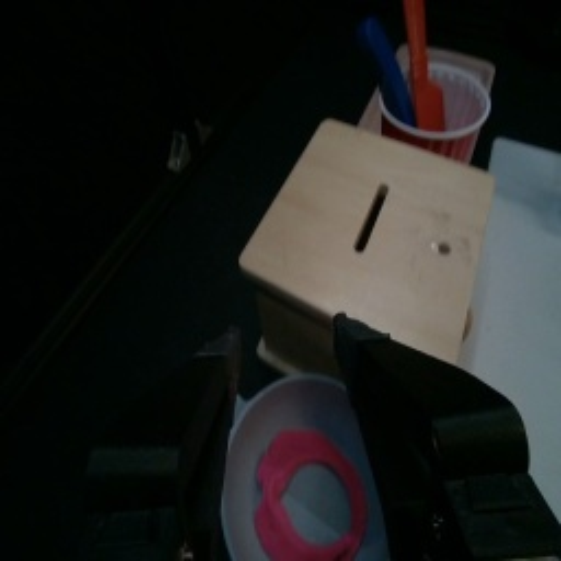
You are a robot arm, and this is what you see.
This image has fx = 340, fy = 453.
Query: i need the depth for the spot at pixel (167, 533)
In inches, please.
Result: About 2.7 inches
Query: How far from the camera would you say the spot at pixel (489, 542) is, in inches?
Result: About 2.5 inches
Query: Find the depth of the spot at pixel (386, 378). In inches, please.
Result: About 3.7 inches
Query: I'd like the distance from the camera to the spot at pixel (200, 378). In inches, please.
Result: About 3.9 inches
